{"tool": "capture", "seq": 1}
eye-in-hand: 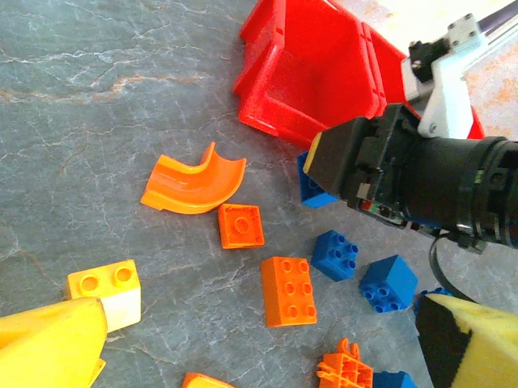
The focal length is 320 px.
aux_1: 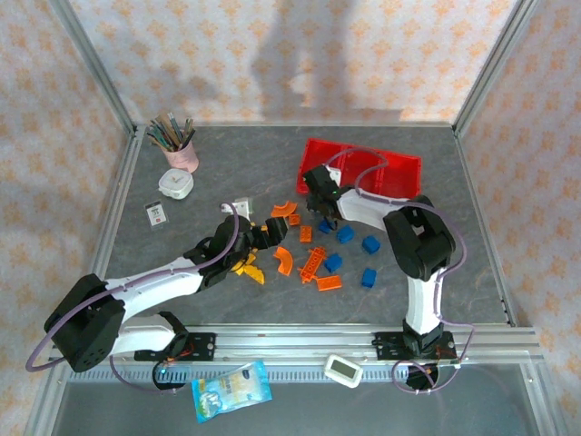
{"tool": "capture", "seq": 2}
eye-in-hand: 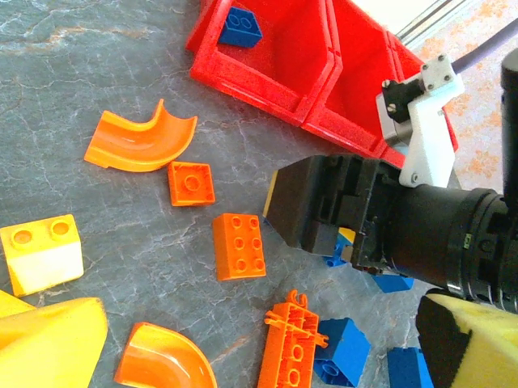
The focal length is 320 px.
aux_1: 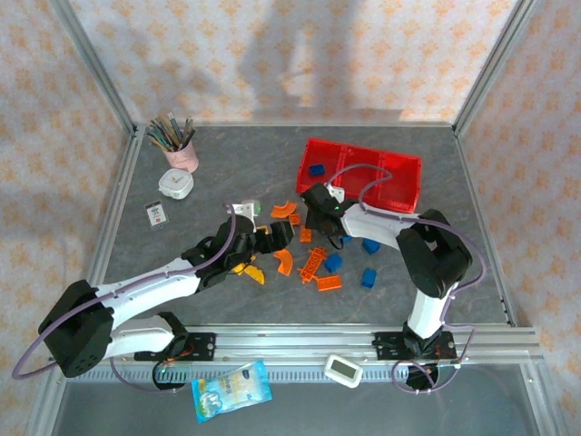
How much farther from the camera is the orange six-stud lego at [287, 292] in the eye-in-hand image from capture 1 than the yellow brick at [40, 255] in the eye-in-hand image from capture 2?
0.067 m
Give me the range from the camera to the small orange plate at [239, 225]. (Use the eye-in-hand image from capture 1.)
approx. 0.242 m
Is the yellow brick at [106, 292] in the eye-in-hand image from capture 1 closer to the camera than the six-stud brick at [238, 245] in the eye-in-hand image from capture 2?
yep
